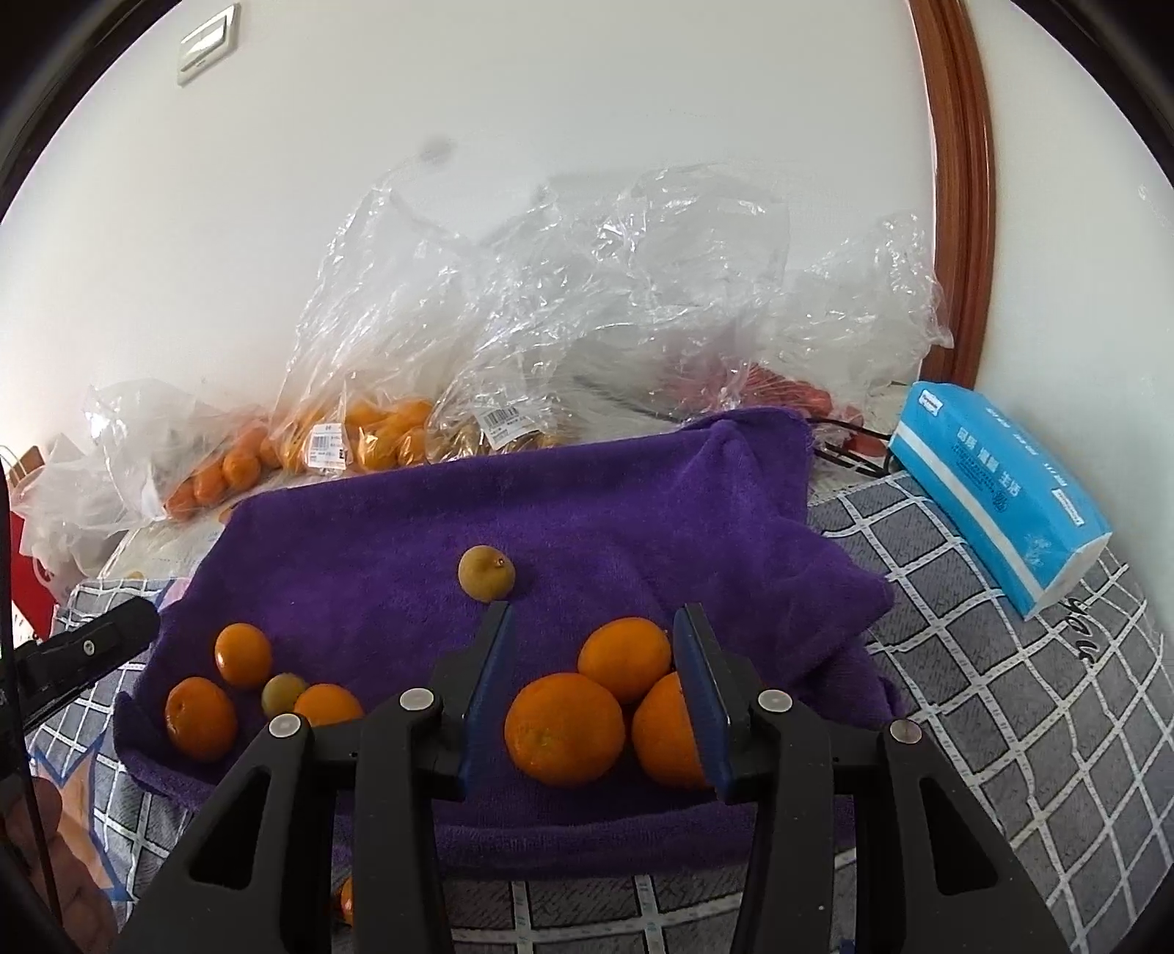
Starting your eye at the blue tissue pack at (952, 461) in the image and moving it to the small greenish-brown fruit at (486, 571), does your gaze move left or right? left
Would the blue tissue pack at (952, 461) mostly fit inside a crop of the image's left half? no
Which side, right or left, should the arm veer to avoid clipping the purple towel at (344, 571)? right
